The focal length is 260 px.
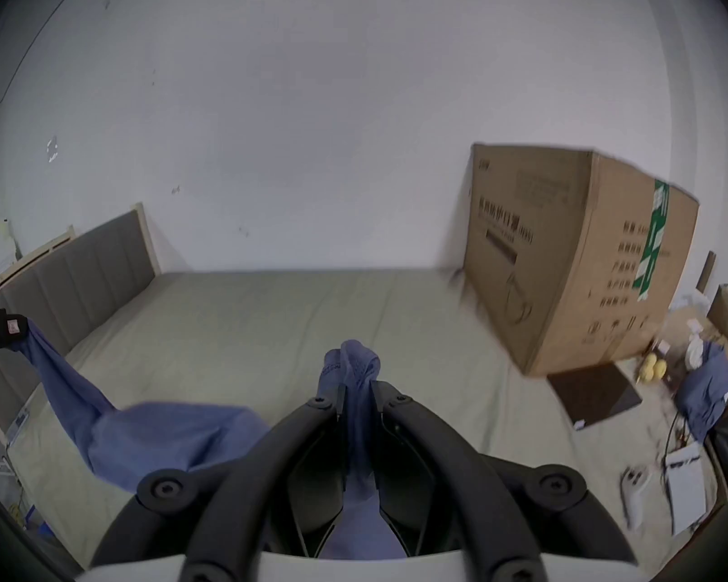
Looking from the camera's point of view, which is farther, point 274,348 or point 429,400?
point 274,348

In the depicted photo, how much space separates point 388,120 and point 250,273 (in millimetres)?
818

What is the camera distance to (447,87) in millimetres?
681

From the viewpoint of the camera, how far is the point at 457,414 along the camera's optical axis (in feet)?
1.491

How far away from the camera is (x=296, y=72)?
67.0 centimetres

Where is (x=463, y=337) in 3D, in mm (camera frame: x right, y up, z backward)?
(267, -127, -651)

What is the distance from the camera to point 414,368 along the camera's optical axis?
567 mm

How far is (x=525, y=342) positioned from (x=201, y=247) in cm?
128.8

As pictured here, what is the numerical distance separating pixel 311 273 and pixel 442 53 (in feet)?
3.215

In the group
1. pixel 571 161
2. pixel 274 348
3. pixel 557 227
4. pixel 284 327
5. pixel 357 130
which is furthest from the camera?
pixel 357 130

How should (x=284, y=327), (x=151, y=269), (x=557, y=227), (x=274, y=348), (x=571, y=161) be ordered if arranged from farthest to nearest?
(x=151, y=269), (x=284, y=327), (x=274, y=348), (x=557, y=227), (x=571, y=161)

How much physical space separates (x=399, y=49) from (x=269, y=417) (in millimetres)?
1139

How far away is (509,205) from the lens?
590 mm

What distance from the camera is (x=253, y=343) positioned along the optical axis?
0.646 meters

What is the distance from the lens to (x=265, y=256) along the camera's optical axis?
41.23 inches

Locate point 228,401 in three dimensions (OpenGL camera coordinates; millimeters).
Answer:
(-294, -245, -480)

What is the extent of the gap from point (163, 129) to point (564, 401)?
167.2 centimetres

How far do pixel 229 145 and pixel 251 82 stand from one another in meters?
0.264

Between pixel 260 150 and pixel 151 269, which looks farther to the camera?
pixel 151 269

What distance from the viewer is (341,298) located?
841 mm

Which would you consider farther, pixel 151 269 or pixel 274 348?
pixel 151 269

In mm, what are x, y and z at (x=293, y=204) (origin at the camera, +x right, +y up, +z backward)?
(-275, 335, -932)

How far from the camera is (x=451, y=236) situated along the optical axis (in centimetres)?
97.6
